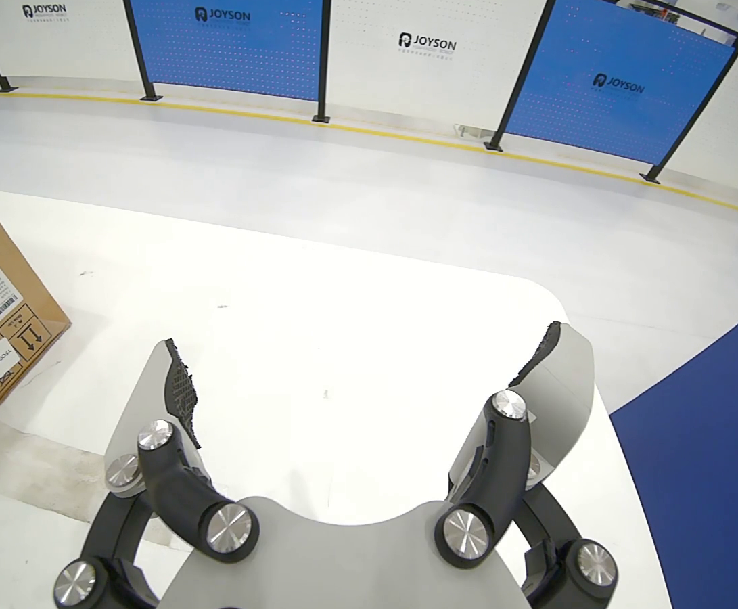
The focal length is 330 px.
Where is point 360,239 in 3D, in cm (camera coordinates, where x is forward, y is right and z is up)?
(159.0, -6.1, 31.2)

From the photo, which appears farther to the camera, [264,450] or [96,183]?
[96,183]

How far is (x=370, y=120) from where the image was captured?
2.574 meters

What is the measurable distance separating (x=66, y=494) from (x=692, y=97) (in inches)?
150.26

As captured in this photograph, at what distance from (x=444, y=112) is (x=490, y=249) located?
1451 millimetres

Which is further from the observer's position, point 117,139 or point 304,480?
point 117,139

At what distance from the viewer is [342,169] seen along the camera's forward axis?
6.732ft

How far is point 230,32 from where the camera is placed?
2.203m

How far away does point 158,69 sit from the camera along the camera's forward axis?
2.370 meters

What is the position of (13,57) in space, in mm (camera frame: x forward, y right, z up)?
(2265, -2859, 2005)

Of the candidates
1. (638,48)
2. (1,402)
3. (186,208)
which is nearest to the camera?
(1,402)

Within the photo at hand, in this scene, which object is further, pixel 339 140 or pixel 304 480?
pixel 339 140

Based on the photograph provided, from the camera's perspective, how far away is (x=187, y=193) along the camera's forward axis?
5.501 ft

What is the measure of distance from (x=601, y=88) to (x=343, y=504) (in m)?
3.214

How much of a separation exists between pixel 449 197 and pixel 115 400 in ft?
6.491

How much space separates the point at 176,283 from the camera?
0.382 metres

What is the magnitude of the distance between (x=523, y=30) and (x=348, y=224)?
1.914 m

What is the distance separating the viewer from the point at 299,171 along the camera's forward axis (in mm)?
1963

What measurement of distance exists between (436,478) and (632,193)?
310.6 cm

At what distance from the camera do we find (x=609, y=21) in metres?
2.044

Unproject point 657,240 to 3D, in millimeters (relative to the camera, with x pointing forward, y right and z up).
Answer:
(2014, 1824, 407)

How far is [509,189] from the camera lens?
2.169m

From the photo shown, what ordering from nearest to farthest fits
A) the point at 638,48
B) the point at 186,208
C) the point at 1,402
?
the point at 1,402 < the point at 186,208 < the point at 638,48
